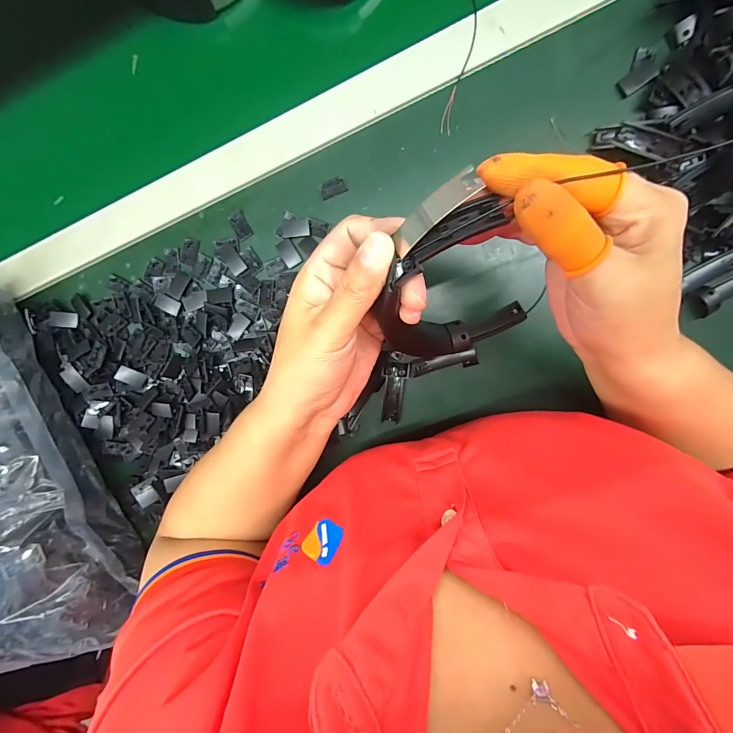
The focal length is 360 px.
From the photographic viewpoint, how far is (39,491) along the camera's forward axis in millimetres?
321

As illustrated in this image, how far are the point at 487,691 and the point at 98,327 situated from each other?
1.399ft

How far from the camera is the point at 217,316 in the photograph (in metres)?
0.35

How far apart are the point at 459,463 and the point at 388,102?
1.031 feet

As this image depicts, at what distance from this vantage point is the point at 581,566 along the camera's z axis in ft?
0.56

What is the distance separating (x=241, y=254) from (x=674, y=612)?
1.254ft

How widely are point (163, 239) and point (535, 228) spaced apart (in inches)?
13.51

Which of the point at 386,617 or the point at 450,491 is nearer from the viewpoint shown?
the point at 386,617

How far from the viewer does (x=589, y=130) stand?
1.010ft

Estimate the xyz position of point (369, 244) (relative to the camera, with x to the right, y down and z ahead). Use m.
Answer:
(0.001, -0.059, 0.172)

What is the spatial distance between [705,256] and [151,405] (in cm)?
53.8

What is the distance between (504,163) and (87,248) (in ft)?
1.36

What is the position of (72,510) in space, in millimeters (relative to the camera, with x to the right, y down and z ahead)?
(-274, 135, 335)

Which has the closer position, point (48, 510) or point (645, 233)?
point (645, 233)

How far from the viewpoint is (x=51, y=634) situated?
0.30m

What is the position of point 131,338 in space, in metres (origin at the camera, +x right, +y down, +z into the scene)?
(-0.241, -0.029, 0.369)

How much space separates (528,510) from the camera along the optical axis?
198 mm

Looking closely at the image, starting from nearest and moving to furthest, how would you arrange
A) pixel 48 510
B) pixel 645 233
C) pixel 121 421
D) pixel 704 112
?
1. pixel 645 233
2. pixel 704 112
3. pixel 48 510
4. pixel 121 421

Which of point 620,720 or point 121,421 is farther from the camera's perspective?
point 121,421

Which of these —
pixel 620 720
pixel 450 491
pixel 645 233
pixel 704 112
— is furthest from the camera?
pixel 704 112

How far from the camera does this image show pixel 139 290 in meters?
0.36

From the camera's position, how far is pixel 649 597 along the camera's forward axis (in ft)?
0.50

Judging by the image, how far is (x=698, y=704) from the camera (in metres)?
0.12
